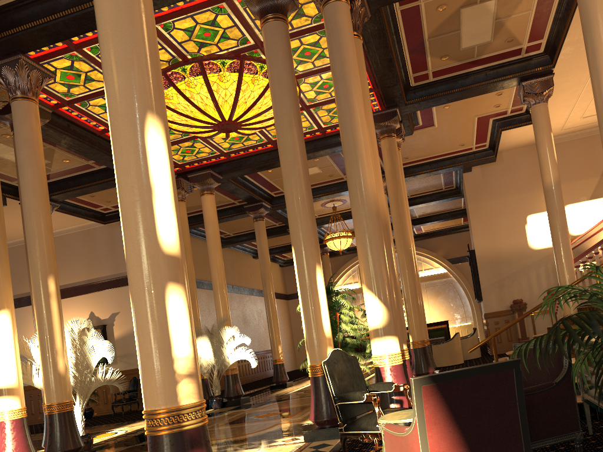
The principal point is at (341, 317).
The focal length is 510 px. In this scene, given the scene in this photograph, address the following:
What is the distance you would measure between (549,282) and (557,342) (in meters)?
14.5

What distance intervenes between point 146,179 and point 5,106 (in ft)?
23.9

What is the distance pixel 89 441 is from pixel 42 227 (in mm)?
3313

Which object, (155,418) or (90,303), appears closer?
(155,418)

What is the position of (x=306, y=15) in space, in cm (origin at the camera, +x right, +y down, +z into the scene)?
(-61, -463, 785)

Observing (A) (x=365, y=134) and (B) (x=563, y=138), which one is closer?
(A) (x=365, y=134)

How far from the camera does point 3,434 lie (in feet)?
24.1

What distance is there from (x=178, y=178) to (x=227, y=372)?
5.04 metres

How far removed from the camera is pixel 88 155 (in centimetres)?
1087

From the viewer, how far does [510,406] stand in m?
2.72

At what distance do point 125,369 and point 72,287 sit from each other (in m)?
3.35

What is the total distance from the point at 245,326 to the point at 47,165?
12.3 meters

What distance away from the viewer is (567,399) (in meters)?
3.57

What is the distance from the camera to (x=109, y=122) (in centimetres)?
314

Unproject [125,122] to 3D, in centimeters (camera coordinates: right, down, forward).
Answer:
(-130, -116, 305)

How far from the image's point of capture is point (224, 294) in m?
12.8

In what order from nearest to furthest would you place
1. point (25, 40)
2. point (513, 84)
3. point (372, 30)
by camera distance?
point (25, 40) < point (372, 30) < point (513, 84)

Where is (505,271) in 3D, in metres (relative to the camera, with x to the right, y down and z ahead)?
(5.13, -1.43, 16.11)

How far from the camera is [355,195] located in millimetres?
6247

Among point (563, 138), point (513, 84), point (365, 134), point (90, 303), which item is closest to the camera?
point (365, 134)

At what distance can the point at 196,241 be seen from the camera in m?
19.9

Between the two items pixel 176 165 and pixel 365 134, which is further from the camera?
pixel 176 165

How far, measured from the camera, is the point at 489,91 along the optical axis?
35.5 feet
